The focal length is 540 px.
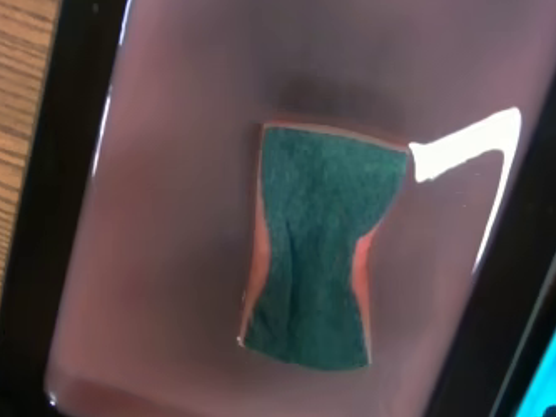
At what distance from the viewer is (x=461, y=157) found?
0.727ft

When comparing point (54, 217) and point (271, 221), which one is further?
point (54, 217)

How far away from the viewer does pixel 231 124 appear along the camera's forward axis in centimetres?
22.7

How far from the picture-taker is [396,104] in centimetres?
22.1

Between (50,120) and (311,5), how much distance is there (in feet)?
0.371

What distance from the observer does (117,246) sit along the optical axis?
23.8 cm

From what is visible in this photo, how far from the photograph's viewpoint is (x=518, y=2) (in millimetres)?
213

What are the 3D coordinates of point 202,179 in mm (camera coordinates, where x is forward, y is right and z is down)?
(231, -32, -12)

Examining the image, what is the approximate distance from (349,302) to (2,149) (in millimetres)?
163

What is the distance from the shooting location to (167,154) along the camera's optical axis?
0.231m

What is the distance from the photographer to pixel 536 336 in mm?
229

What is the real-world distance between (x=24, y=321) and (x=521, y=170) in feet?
0.723

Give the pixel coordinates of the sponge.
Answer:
(311, 246)

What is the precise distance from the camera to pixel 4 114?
0.768 feet

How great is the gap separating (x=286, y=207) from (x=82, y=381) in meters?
0.132

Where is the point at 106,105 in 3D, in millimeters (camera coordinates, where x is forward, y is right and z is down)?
(230, -72, -43)

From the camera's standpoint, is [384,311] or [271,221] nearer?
[271,221]
